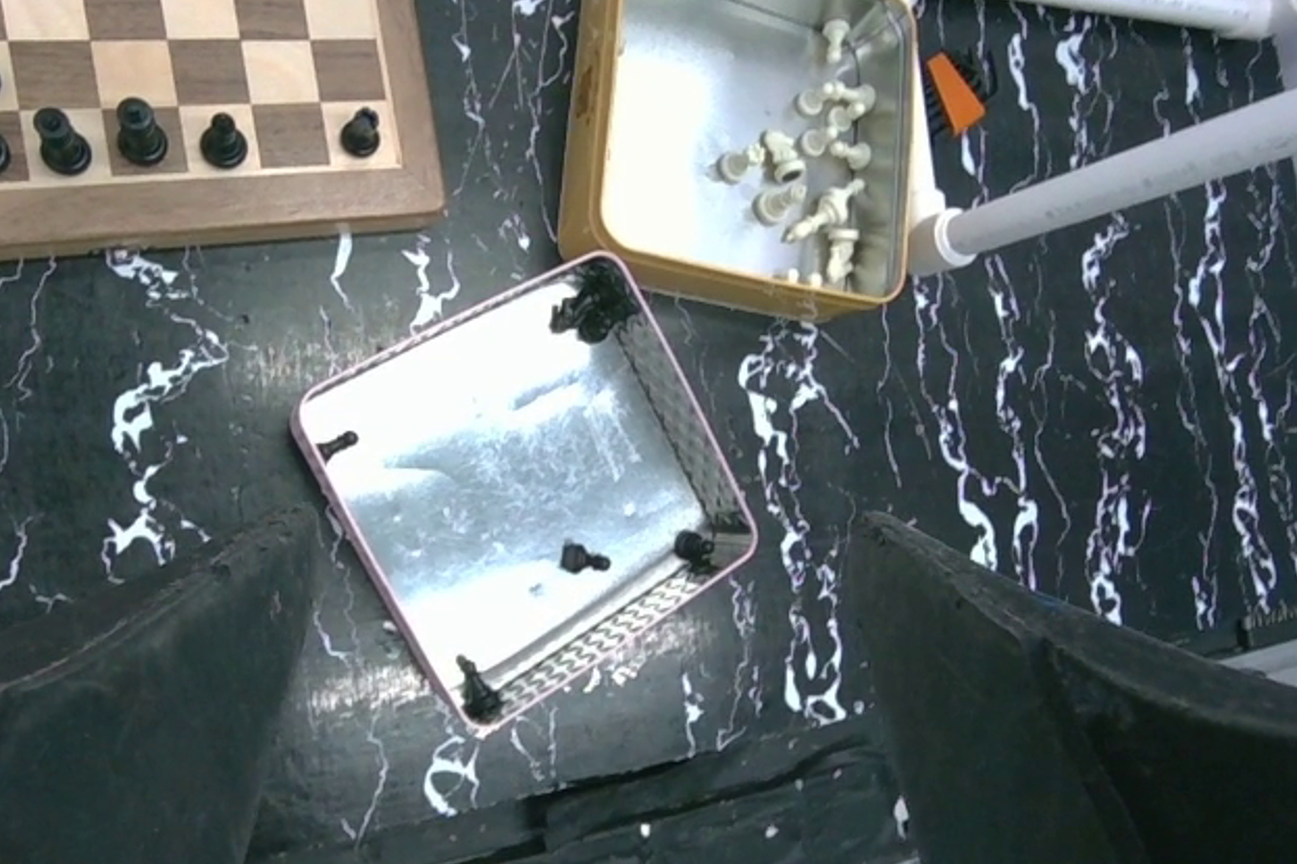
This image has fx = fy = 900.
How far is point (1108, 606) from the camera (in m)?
0.606
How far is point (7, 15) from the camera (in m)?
0.371
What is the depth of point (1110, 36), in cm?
65.3
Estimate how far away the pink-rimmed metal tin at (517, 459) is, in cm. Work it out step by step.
Real size ≈ 18.3 cm
Opposite edges: (444, 320), (617, 648)
Size in the image = √((617 − 444)² + (648 − 320)²) = 371 px
Distance = focal length × real size / size in the image = 900 × 18.3 / 371 = 44.4 cm
